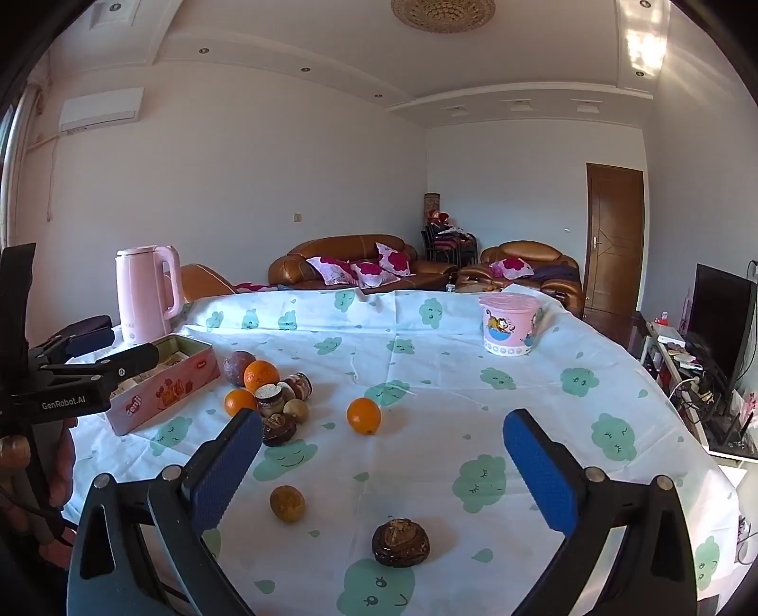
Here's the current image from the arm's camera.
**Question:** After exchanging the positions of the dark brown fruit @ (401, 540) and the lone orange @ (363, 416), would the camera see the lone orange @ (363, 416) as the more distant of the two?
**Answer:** No.

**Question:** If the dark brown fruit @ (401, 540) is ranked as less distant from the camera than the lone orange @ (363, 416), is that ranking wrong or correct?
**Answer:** Correct.

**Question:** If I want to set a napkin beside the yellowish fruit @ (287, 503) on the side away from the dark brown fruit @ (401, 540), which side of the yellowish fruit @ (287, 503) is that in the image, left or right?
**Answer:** Left.

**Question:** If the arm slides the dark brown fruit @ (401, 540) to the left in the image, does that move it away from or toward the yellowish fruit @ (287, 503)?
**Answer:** Toward.

